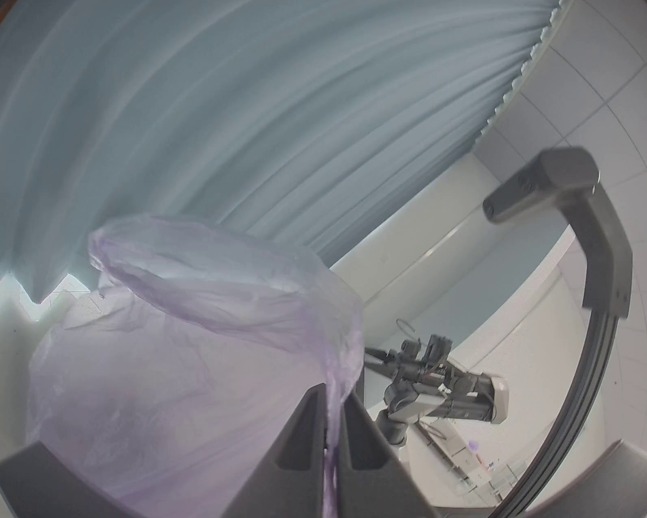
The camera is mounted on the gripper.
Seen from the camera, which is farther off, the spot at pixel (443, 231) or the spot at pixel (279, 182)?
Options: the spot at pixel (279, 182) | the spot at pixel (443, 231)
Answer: the spot at pixel (443, 231)
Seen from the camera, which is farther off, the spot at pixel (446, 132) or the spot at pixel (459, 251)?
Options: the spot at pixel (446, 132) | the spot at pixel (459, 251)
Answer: the spot at pixel (459, 251)
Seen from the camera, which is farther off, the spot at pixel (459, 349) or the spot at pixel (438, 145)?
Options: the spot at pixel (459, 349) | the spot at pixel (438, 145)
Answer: the spot at pixel (438, 145)
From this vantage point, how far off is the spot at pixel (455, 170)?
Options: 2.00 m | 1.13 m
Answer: 2.00 m
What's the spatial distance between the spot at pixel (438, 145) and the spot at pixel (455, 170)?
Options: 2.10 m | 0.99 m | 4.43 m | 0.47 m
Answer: 0.99 m
